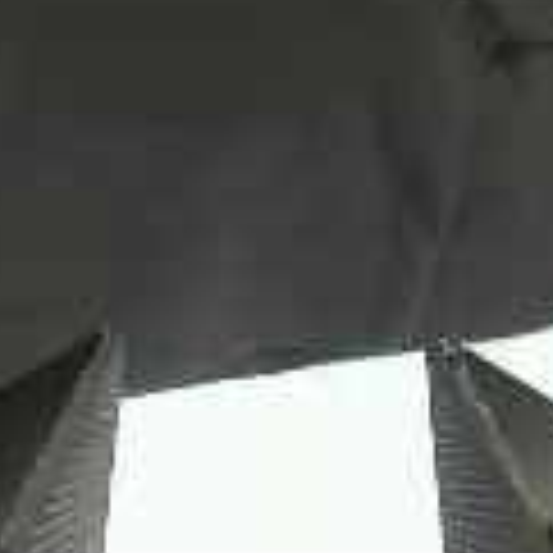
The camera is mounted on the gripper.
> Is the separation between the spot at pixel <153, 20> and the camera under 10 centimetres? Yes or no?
No.
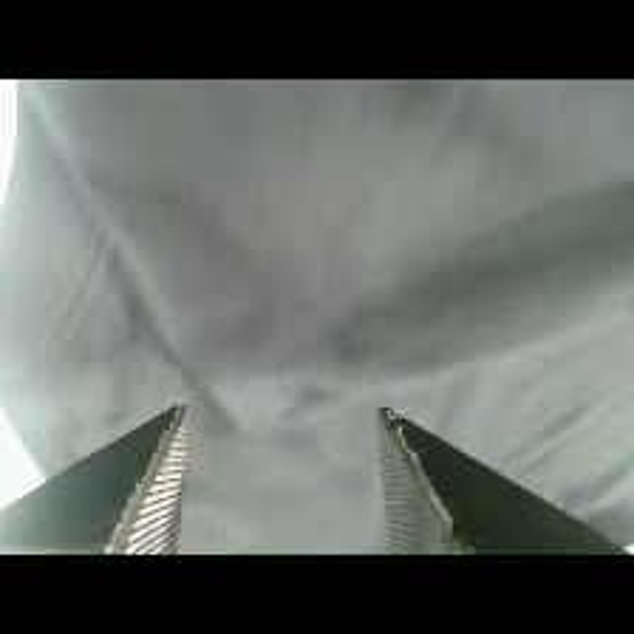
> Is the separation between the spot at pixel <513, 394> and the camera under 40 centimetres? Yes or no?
Yes.
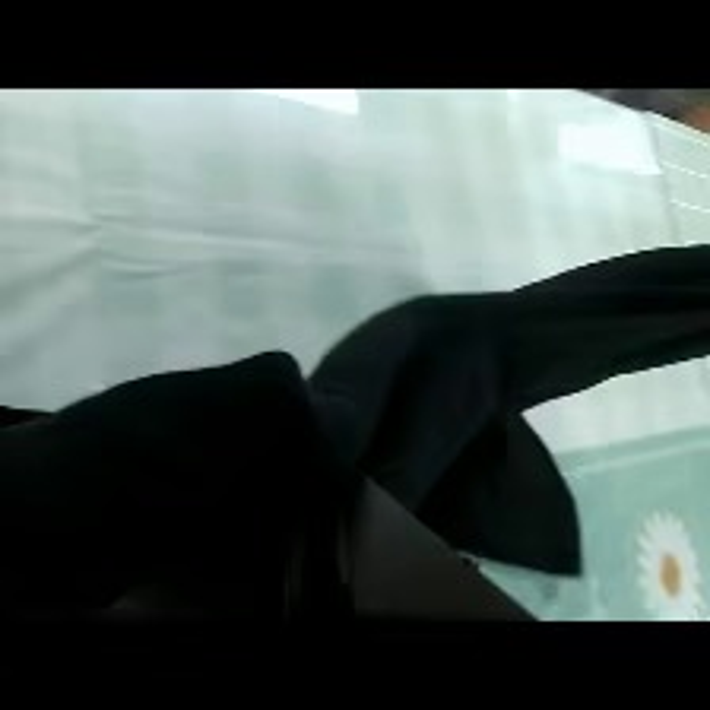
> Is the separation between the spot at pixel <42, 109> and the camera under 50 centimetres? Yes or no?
Yes.
